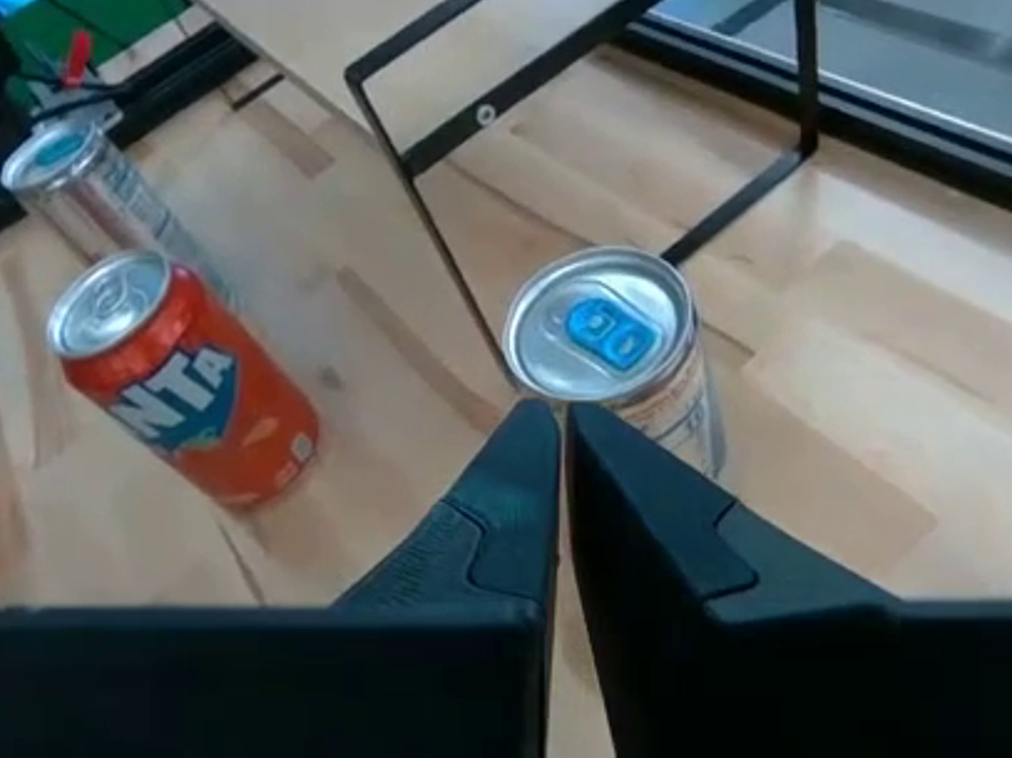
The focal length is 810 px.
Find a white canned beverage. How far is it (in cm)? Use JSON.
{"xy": [605, 326], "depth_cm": 21.3}
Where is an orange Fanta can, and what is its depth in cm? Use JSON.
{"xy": [162, 356], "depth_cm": 30.8}
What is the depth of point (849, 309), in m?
0.35
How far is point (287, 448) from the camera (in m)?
0.37
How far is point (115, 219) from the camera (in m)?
0.40
